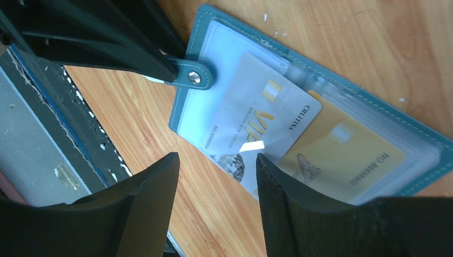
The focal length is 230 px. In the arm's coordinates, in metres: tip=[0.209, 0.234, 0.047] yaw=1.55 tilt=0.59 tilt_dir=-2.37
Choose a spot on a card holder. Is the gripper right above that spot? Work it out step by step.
Card holder: pixel (225, 43)
Going straight down, the gripper lands at: (228, 143)
Error right in the picture ≈ -0.002 m
Error up in the picture ≈ 0.068 m
Picture right, in the arm's axes = (cos(yaw), sin(yaw)) = (cos(1.55), sin(1.55)) = (0.021, 1.000)
Picture up, in the arm's axes = (-sin(yaw), cos(yaw)) = (-1.000, 0.021)
Move = error right × picture right + error up × picture up = -0.002 × (0.021, 1.000) + 0.068 × (-1.000, 0.021) = (-0.068, -0.001) m
New position = tip + move = (0.209, 0.234) + (-0.068, -0.001) = (0.141, 0.233) m
Distance to move = √((-0.068)² + (-0.001)²) = 0.068 m
Lined up (within 0.02 m)? 0.068 ≥ 0.02, so no
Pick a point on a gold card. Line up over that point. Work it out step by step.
Gold card: pixel (338, 158)
Going straight down, the gripper lands at: (228, 143)
Error right in the picture ≈ 0.070 m
Error up in the picture ≈ 0.014 m, after correcting for the viewing angle (in raw pixels, the point is below the landing spot)
Picture right, in the arm's axes = (cos(yaw), sin(yaw)) = (cos(1.55), sin(1.55)) = (0.021, 1.000)
Picture up, in the arm's axes = (-sin(yaw), cos(yaw)) = (-1.000, 0.021)
Move = error right × picture right + error up × picture up = 0.070 × (0.021, 1.000) + 0.014 × (-1.000, 0.021) = (-0.013, 0.070) m
New position = tip + move = (0.209, 0.234) + (-0.013, 0.070) = (0.196, 0.304) m
Distance to move = √((-0.013)² + 0.070²) = 0.071 m
Lined up already (within 0.02 m)? 0.071 ≥ 0.02, so no
